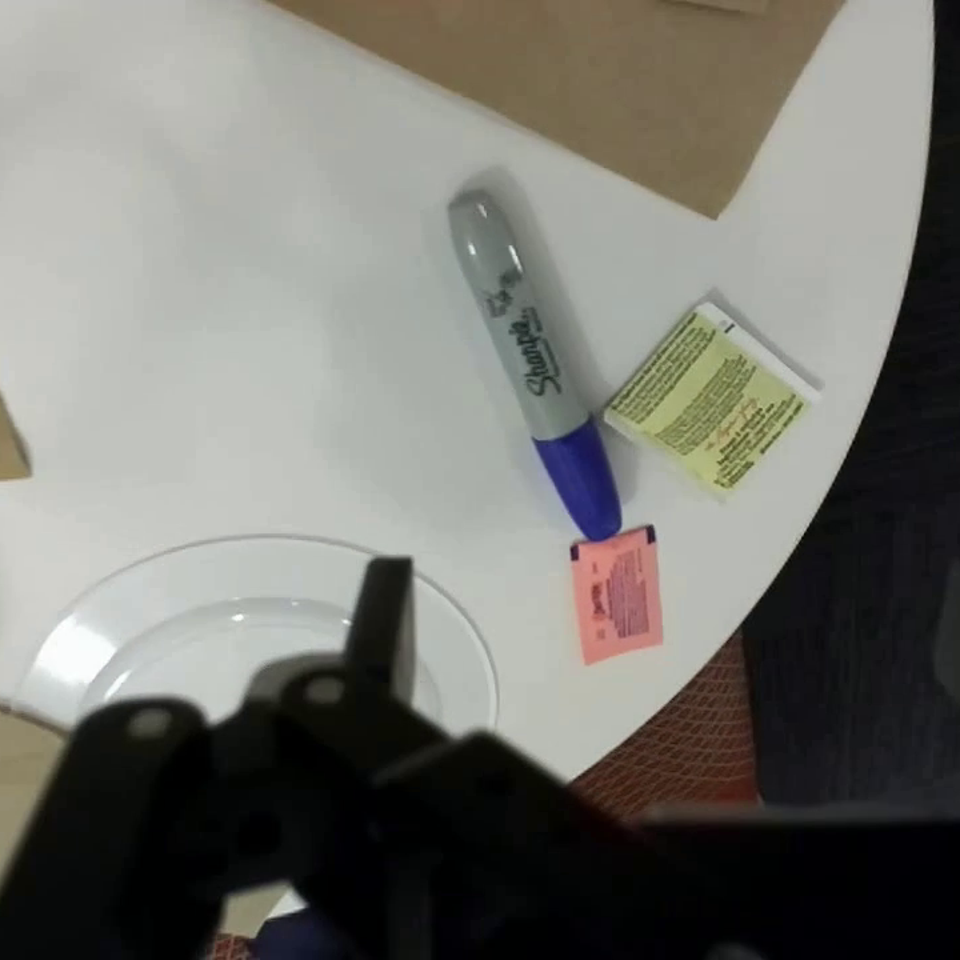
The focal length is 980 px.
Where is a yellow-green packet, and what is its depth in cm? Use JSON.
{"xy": [712, 400], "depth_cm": 37.0}
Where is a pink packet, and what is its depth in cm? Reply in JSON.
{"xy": [620, 599], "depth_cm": 40.9}
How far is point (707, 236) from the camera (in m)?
0.333
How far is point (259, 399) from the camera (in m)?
0.327
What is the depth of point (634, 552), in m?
0.397
